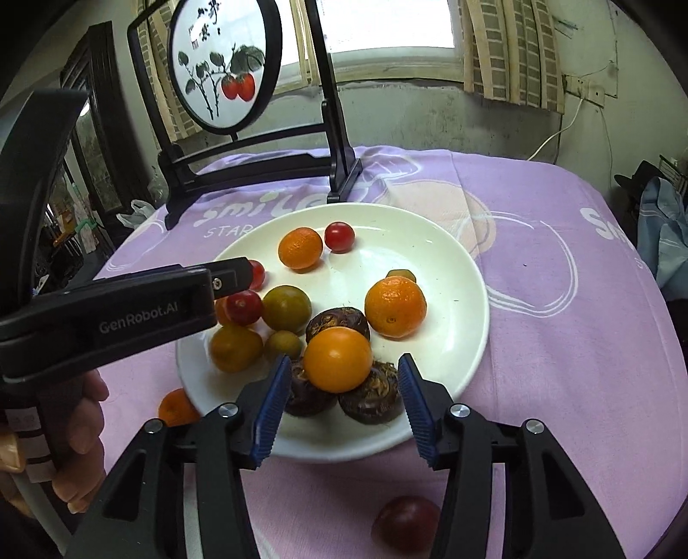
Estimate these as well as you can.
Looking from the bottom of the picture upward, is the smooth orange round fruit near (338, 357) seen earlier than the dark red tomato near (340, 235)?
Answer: yes
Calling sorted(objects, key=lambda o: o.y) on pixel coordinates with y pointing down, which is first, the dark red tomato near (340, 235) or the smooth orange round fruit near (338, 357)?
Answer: the dark red tomato
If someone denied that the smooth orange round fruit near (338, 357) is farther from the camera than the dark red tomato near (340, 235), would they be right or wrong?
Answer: right
